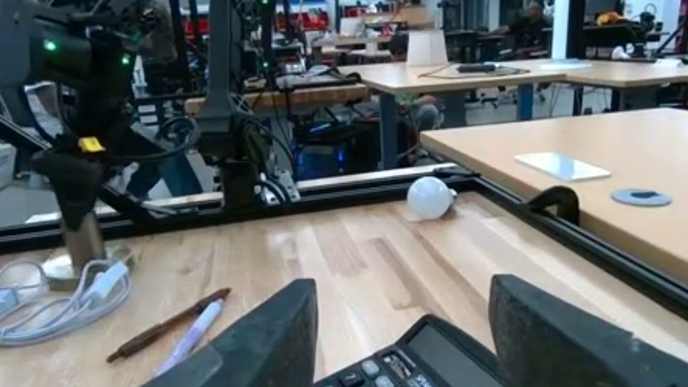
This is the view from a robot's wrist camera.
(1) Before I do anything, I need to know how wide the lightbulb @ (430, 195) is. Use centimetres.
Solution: Approximately 5.7 cm
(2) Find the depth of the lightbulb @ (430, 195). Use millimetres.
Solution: Approximately 688 mm
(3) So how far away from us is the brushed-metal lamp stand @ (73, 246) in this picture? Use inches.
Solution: Approximately 21.6 in
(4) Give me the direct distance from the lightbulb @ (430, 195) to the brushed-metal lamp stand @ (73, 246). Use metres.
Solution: Approximately 0.436 m
